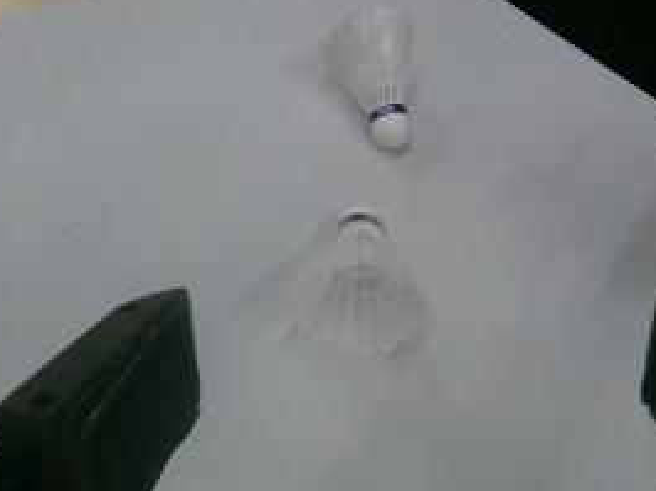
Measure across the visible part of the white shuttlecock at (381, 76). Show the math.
Physical size ≈ 4.6 cm
Edge pixels: (337, 75), (406, 78)
Size in the image = sqrt((406 - 337)^2 + (78 - 75)^2) = 69 px
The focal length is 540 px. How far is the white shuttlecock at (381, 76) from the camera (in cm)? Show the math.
Depth = focal length * physical size / size in the image = 540 * 4.6 / 69 = 36.0 cm
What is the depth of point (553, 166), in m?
0.381
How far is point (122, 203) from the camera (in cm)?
28.5
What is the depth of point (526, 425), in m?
0.278
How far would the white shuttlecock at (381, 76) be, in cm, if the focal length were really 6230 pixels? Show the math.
Depth = focal length * physical size / size in the image = 6230 * 4.6 / 69 = 415.3 cm
